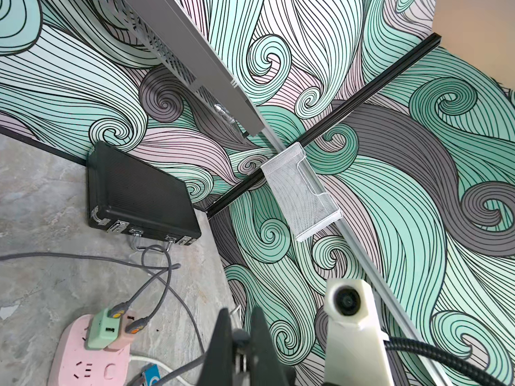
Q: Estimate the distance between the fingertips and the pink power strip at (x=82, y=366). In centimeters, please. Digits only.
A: 36.1
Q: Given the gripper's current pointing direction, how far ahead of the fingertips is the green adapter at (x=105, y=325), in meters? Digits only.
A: 0.145
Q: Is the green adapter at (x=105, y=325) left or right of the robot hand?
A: left
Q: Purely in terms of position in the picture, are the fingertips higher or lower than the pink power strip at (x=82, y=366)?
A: higher
